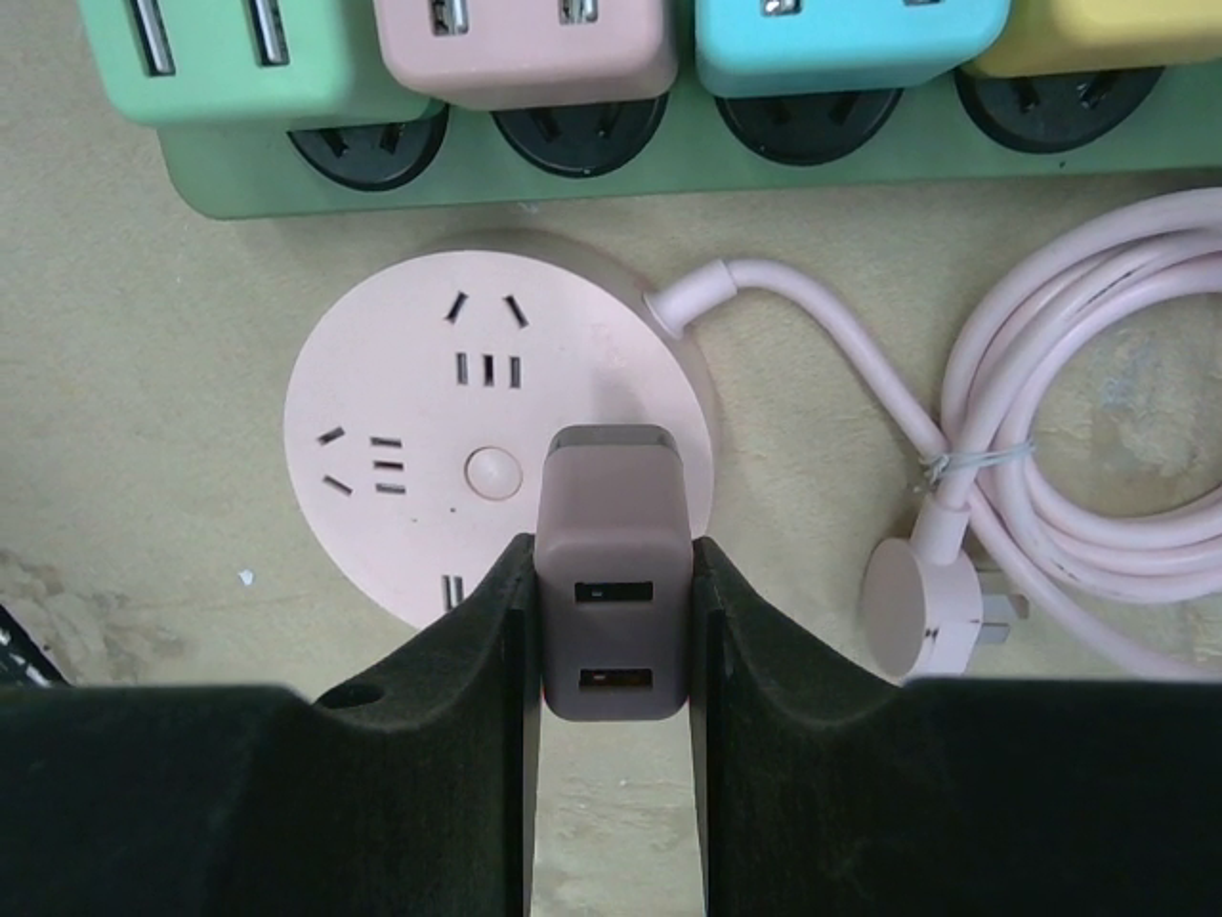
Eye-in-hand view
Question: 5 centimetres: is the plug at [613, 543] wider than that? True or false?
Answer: false

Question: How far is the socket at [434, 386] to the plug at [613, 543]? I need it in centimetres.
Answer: They're about 7.8 centimetres apart.

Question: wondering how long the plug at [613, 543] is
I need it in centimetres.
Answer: Approximately 5.5 centimetres.

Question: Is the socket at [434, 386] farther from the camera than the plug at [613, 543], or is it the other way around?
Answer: I'd go with the socket.

